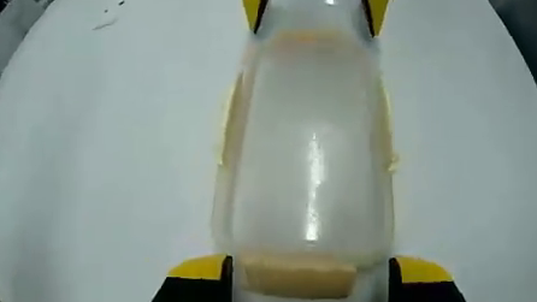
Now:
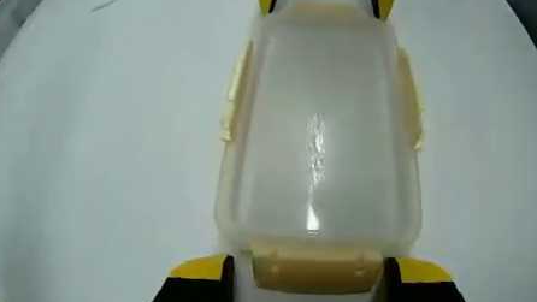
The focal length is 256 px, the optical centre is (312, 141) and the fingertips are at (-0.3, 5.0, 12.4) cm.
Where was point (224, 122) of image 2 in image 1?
[217, 148]
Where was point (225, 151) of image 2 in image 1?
[219, 173]
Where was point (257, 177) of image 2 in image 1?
[247, 200]
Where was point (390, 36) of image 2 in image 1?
[375, 62]
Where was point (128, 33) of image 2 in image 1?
[128, 53]
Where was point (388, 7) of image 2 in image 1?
[380, 21]
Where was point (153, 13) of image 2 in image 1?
[151, 35]
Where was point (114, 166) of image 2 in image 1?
[118, 181]
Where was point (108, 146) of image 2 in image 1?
[112, 162]
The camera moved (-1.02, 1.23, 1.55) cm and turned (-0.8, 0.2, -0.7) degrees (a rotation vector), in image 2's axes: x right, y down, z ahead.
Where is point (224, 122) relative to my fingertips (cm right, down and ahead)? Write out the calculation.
In image 1: (217, 148)
Lens distortion: too large to triangulate
Depth by eye ~ 14.5 cm
Right of the camera ~ -5.2 cm
Down from the camera ~ -1.2 cm
From the fingertips = (right, down, depth) - fingertips = (-5.2, -1.2, 14.5) - (-0.3, 5.0, 12.4) = (-4.9, -6.2, 2.1) cm
Would the fingertips close on that exact spot? no
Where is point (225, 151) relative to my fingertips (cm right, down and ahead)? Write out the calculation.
In image 1: (219, 173)
Lens distortion: too large to triangulate
Depth by eye ~ 14.7 cm
Right of the camera ~ -5.2 cm
Down from the camera ~ 0.5 cm
From the fingertips = (right, down, depth) - fingertips = (-5.2, 0.5, 14.7) - (-0.3, 5.0, 12.4) = (-4.9, -4.5, 2.3) cm
Would the fingertips close on that exact spot? no
